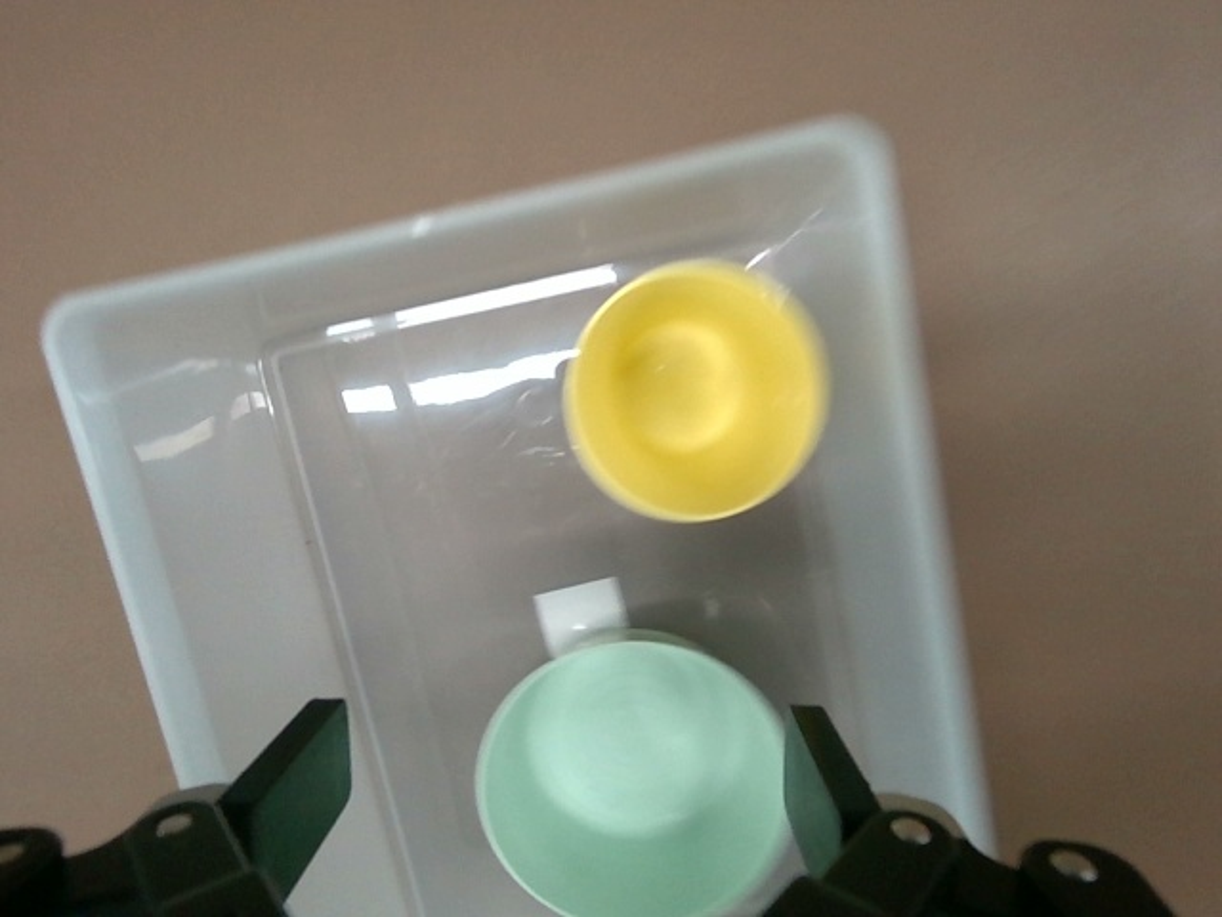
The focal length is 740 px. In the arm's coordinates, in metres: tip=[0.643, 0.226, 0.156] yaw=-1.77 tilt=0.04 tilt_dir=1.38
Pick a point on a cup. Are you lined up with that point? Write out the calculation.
Cup: pixel (697, 371)
Going straight down, the gripper lands at: (608, 579)
Offset right in the picture ≈ 0.037 m
Offset up in the picture ≈ 0.087 m
Picture right, in the arm's axes = (cos(yaw), sin(yaw)) = (cos(-1.77), sin(-1.77)) = (-0.198, -0.980)
Picture up, in the arm's axes = (-sin(yaw), cos(yaw)) = (0.980, -0.198)
Move = offset right · picture right + offset up · picture up = 0.037 · (-0.198, -0.980) + 0.087 · (0.980, -0.198) = (0.078, -0.053) m
Goal = tip + move = (0.643, 0.226) + (0.078, -0.053) = (0.721, 0.173) m
Length of the move = √(0.078² + (-0.053)²) = 0.094 m
Lined up (within 0.02 m)? 0.094 ≥ 0.02, so no
